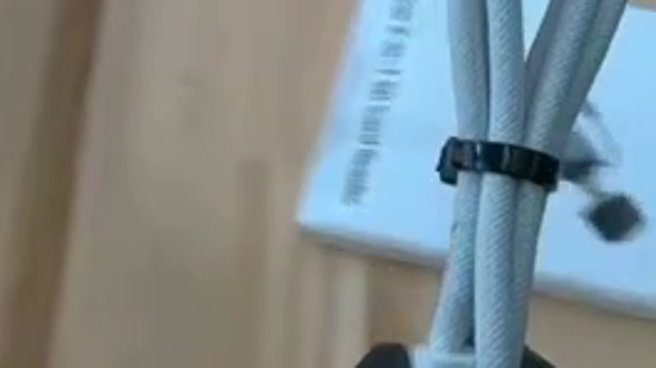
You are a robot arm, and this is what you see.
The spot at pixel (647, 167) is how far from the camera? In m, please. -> 0.213 m
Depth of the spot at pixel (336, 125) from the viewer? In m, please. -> 0.227 m
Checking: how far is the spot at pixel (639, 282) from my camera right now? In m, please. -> 0.202 m
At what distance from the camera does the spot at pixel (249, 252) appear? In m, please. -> 0.235 m
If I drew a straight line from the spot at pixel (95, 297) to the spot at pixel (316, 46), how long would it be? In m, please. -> 0.101 m
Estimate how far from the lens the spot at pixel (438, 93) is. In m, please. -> 0.227 m
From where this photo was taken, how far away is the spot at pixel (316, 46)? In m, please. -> 0.256 m
